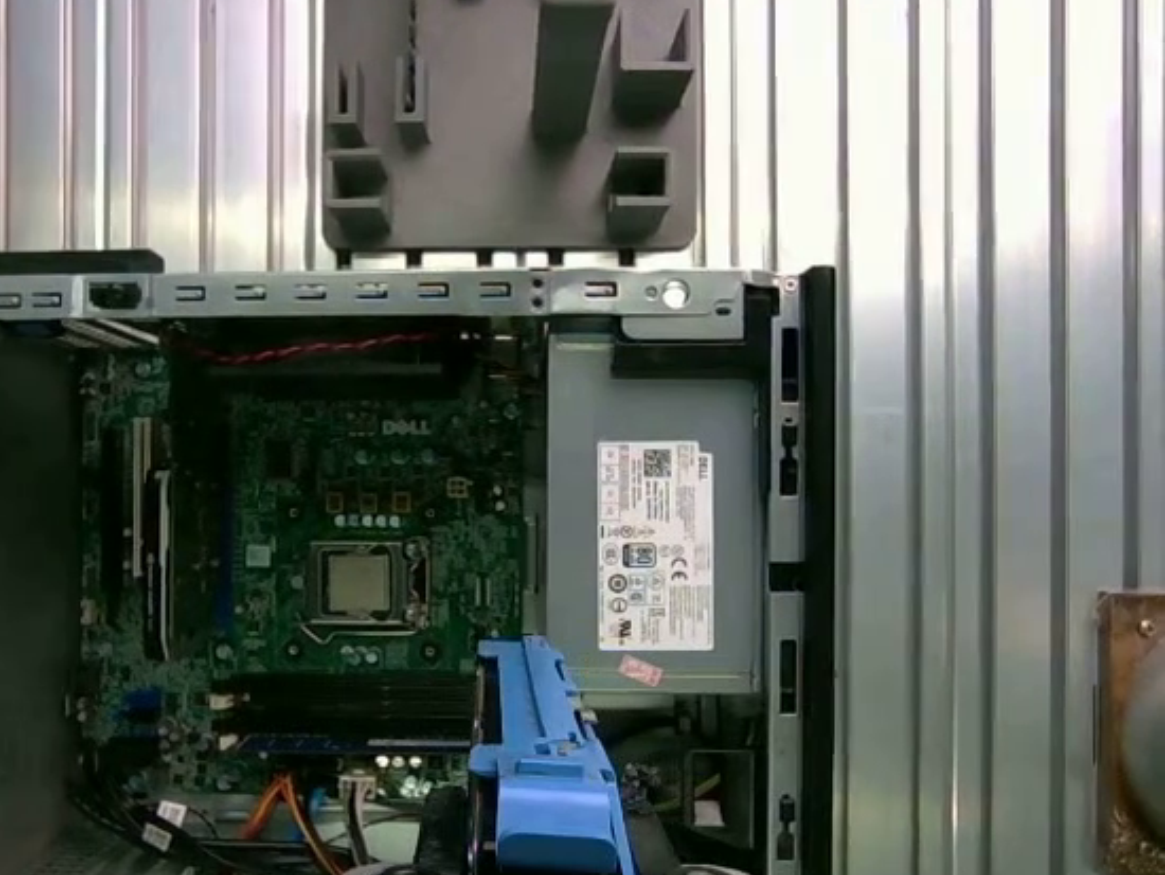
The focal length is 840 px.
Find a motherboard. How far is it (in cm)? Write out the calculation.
Location: (301, 562)
Endpoints: (83, 569), (523, 575)
Apparent span = sqrt((523 - 83)^2 + (575 - 569)^2) = 440 px
True span: about 24.2 cm
Depth = focal length * true span / apparent span = 840 * 24.2 / 440 = 46.2 cm
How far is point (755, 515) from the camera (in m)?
0.307
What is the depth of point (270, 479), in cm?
45.5
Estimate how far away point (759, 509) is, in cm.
30.6
